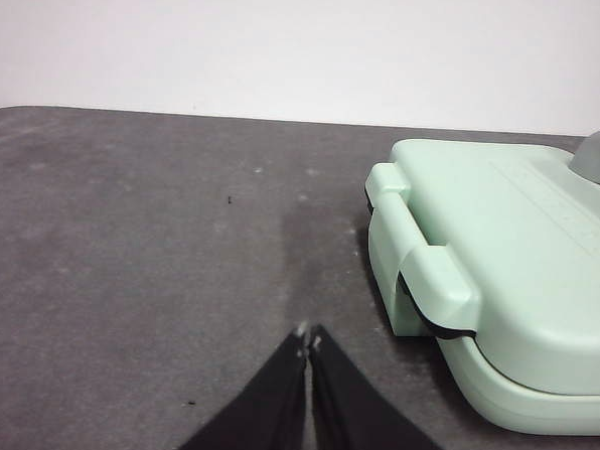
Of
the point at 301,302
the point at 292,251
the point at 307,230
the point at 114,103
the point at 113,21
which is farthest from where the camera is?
the point at 114,103

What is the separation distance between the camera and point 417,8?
651 mm

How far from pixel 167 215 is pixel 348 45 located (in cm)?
39.9

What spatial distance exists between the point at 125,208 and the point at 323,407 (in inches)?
14.78

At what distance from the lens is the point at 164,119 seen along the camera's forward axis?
2.186 ft

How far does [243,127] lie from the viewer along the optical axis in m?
0.660

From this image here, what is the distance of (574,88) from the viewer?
724mm

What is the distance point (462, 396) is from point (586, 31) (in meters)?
0.660

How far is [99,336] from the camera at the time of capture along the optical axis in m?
0.287

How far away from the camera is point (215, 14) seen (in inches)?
24.82

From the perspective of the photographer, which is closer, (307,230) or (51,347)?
(51,347)

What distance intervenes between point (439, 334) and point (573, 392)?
0.204ft

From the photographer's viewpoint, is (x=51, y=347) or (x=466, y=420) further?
(x=51, y=347)

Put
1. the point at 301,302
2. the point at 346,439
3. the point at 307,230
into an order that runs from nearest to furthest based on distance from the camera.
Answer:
1. the point at 346,439
2. the point at 301,302
3. the point at 307,230

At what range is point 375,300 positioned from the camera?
0.338 meters

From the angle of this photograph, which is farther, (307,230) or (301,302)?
(307,230)

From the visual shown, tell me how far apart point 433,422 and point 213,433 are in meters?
0.210

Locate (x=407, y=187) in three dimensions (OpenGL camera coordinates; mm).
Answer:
(77, 27, -328)

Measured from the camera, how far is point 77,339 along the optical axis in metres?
0.283

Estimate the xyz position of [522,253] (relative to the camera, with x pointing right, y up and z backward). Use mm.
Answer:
(120, -15, -245)

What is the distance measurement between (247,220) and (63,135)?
30.7 centimetres

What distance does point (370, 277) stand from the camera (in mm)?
364

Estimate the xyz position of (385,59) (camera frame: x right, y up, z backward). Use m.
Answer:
(0.126, 0.245, -0.681)
